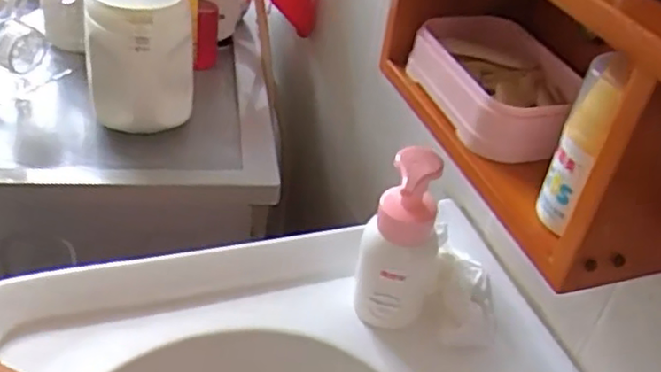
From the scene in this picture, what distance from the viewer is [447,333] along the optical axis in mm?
567

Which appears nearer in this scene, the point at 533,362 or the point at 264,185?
the point at 533,362

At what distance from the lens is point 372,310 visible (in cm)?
55.7

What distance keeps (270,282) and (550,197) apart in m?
0.293

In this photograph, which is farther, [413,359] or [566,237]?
[413,359]

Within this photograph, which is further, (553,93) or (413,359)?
(413,359)

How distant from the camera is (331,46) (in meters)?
0.947

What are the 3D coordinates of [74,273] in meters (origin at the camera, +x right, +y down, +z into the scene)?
(-0.215, 0.073, 0.559)

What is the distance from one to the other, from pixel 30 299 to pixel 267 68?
2.025 feet

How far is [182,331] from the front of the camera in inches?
21.57

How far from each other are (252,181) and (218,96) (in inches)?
7.83

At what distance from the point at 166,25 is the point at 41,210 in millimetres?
249

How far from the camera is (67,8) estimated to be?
2.783 ft

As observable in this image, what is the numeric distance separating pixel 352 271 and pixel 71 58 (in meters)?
0.570

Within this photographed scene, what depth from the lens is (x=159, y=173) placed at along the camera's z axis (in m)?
0.763

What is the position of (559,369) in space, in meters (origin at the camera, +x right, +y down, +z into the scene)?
(0.181, 0.146, 0.526)

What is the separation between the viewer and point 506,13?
495 mm

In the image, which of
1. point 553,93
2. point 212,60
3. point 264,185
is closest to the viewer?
point 553,93

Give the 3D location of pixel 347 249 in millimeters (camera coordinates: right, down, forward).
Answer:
(16, 59, 623)

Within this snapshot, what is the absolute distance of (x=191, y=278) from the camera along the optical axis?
1.901ft

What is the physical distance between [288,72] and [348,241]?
481 mm

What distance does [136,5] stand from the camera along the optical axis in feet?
2.392

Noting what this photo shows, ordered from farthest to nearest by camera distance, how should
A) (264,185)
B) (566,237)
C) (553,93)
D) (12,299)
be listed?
(264,185) > (12,299) > (553,93) > (566,237)
